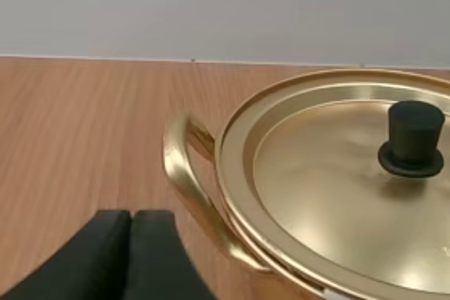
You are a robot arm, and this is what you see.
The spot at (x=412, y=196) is 74 mm above the tabletop.
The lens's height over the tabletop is 240 mm.
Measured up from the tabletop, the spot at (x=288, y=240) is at 69 mm.
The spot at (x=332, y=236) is 68 mm above the tabletop.
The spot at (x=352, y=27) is 33 mm above the tabletop.
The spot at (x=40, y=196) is 0 mm above the tabletop.
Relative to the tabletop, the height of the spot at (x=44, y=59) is 0 mm.
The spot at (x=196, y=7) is 46 mm above the tabletop.
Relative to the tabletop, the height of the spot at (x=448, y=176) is 75 mm.
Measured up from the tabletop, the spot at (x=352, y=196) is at 72 mm.
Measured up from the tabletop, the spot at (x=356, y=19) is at 40 mm.
